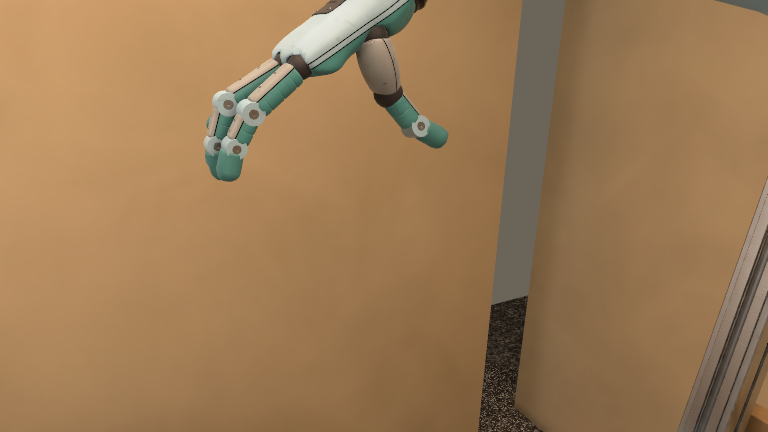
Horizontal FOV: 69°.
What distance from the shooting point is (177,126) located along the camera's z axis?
3.750 feet

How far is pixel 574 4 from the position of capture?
167.2 cm

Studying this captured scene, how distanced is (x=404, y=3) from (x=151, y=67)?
33.35 inches

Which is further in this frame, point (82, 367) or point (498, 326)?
point (498, 326)

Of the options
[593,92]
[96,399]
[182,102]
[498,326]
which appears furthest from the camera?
[498,326]

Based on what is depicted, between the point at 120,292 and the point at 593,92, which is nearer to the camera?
the point at 120,292

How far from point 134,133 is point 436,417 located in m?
1.25

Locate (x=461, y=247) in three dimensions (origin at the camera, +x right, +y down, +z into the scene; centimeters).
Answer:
(22.4, 9.1, 162.7)

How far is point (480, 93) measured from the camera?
58.89 inches

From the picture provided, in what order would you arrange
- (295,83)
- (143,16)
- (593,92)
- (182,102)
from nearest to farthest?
1. (295,83)
2. (143,16)
3. (182,102)
4. (593,92)

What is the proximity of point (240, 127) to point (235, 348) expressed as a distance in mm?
1099

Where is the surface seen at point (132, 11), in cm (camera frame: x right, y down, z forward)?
(-46.7, -38.0, 104.4)

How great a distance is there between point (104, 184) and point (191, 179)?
0.543 ft

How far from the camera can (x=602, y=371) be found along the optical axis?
1.76 m

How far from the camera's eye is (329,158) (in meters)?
1.33

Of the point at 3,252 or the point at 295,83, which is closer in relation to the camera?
the point at 295,83

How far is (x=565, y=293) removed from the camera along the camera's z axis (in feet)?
6.10

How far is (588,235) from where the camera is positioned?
5.715 feet

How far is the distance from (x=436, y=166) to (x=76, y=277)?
0.88 metres

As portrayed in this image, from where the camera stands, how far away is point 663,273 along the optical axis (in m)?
1.53

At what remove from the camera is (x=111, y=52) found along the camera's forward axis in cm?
104.7

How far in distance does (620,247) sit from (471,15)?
79.5 centimetres

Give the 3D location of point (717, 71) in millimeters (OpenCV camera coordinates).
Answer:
(793, -344, 1336)
